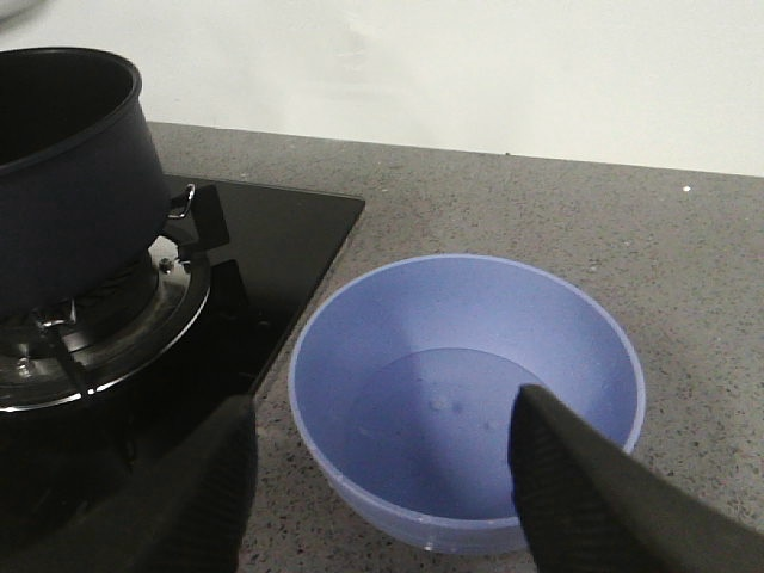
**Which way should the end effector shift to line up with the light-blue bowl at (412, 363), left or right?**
right

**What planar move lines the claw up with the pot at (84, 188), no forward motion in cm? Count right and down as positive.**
[-14.2, -1.1]

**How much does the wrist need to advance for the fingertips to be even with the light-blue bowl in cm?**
18.5

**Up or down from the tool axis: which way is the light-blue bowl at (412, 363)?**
down

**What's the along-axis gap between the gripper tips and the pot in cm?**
18.0

